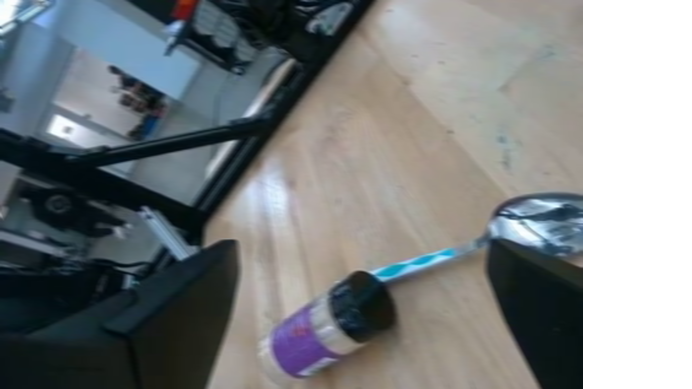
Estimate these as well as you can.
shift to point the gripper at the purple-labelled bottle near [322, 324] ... left 1.2 cm, down 13.0 cm
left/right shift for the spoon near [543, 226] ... right 11.0 cm
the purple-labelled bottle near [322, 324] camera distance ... 27.5 cm
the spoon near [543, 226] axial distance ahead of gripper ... 10.0 cm
